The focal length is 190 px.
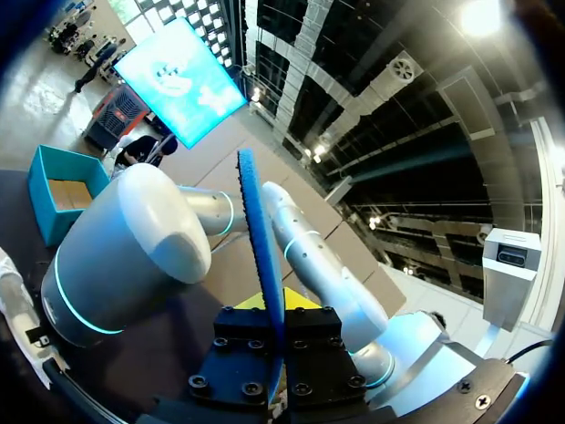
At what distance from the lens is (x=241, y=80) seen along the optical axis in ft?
24.751

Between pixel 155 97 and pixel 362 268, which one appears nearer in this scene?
pixel 155 97

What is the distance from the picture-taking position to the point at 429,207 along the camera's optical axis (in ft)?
16.142

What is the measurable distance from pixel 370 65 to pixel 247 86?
6.550 metres

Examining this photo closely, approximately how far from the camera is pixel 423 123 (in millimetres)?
3493

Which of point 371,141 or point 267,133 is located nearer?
point 371,141

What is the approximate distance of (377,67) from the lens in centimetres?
315.4

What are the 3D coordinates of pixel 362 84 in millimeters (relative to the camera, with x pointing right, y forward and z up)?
(2100, 3939, 3358)

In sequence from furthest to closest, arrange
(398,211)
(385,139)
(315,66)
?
1. (398,211)
2. (385,139)
3. (315,66)

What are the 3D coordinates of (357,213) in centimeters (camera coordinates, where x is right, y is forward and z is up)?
(356.7, 867.6, -8.1)

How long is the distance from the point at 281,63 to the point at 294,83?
3.426ft

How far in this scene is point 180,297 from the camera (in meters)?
0.696

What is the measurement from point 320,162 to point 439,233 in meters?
6.244

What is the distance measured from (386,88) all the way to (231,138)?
3.613m

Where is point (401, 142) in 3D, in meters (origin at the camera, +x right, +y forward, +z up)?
(3.437, 4.548, 2.009)

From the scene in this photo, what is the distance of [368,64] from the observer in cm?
327.9

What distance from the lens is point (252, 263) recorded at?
6.866 ft

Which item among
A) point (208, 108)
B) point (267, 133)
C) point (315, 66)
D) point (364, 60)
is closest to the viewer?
point (208, 108)

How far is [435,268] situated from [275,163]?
817.7cm

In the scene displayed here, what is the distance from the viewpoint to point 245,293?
2.060 metres

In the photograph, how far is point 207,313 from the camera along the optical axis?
0.769m

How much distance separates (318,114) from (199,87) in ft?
20.697

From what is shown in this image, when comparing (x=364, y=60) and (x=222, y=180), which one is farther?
(x=364, y=60)
